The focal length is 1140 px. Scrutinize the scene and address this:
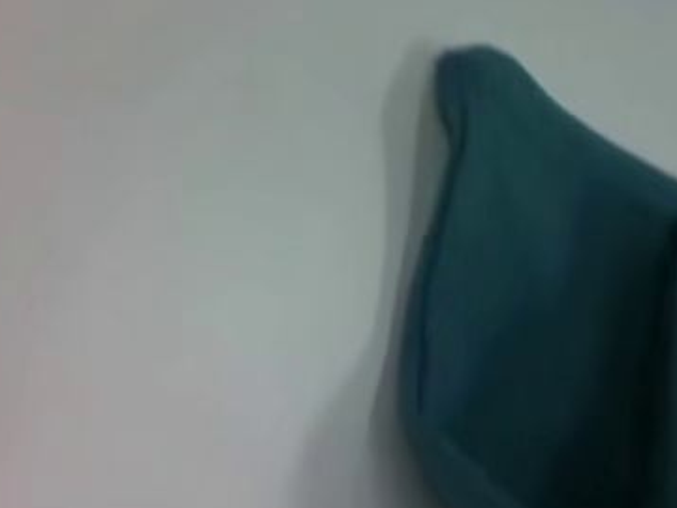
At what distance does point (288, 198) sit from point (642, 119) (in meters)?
0.139

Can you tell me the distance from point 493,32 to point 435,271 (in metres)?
0.092

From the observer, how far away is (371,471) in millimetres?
273

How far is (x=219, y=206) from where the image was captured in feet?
0.913

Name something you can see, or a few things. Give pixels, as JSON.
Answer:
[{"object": "shirt", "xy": [612, 356]}]

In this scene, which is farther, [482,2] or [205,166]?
[482,2]

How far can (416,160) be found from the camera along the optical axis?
314mm

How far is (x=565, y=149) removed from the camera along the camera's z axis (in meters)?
0.339

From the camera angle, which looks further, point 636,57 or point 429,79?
point 636,57

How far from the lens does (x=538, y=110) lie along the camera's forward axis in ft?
1.119

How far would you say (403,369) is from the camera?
0.287 meters

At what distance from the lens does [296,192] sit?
0.290m

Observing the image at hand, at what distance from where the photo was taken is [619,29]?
0.394m

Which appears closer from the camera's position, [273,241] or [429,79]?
[273,241]

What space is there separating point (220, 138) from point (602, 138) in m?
0.127

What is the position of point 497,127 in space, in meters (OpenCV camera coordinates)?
(0.046, -0.037, 0.330)

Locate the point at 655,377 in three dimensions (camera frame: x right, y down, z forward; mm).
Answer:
(87, 34, 312)

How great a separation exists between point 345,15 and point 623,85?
10.6cm
